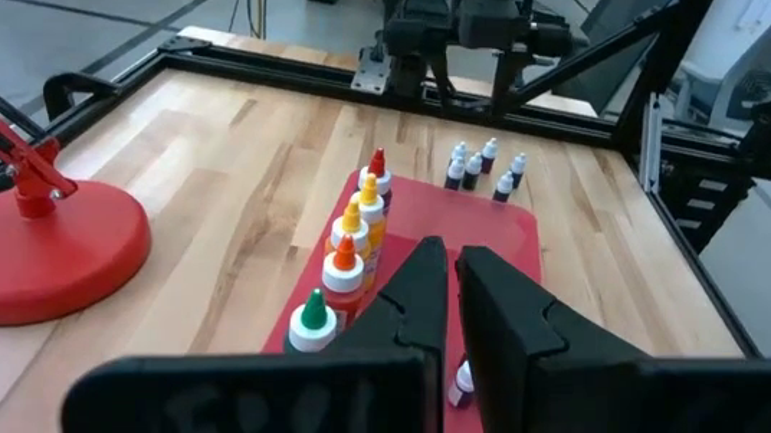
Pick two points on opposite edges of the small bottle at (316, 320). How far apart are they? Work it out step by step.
Real size ≈ 2.7 cm
Endpoints: (289, 320), (335, 320)
Size in the image = 335 − 289 = 46 px
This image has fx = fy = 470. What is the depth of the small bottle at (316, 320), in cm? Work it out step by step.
Depth = focal length × real size / size in the image = 470 × 2.7 / 46 = 27.6 cm
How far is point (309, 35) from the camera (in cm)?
306.7
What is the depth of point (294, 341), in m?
0.270
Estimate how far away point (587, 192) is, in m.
0.638
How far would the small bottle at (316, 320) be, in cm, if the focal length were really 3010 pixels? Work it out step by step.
Depth = focal length × real size / size in the image = 3010 × 2.7 / 46 = 176.7 cm
